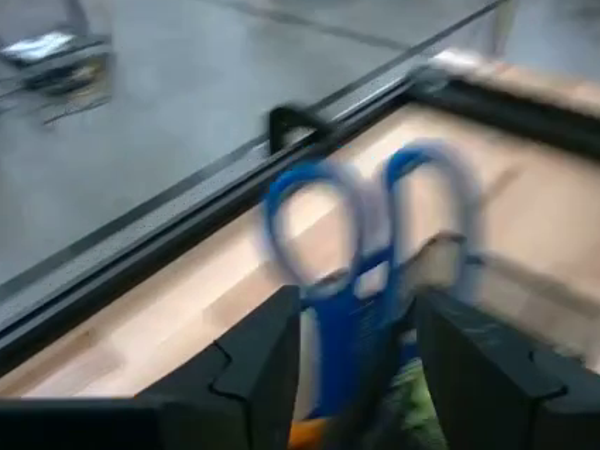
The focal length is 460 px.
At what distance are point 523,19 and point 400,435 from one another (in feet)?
12.066

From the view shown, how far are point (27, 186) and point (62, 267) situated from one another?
55.7 cm

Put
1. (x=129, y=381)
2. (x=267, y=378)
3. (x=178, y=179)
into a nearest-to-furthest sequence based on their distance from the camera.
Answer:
1. (x=267, y=378)
2. (x=129, y=381)
3. (x=178, y=179)

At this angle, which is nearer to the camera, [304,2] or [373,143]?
[373,143]

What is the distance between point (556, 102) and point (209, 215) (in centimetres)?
38.1

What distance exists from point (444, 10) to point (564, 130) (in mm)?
3328

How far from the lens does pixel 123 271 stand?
32.2 cm

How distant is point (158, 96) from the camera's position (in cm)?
238.9

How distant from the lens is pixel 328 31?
9.984 feet

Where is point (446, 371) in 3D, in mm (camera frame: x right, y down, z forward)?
(28, 28, 85)

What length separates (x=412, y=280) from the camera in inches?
10.60

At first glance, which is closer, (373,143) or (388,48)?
(373,143)

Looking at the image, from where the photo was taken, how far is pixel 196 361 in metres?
0.069

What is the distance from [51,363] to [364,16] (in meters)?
3.398

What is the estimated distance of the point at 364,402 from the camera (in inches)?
6.42

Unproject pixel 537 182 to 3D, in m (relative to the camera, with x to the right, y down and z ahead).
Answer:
(0.210, -0.037, 0.394)

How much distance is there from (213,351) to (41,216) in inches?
73.33

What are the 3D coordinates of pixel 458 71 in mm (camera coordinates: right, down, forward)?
(187, -182, 532)

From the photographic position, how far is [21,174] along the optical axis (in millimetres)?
1900

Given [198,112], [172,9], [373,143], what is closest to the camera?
[373,143]

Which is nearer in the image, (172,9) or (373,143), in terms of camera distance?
(373,143)

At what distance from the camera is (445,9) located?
3.328 meters

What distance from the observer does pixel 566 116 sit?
454mm
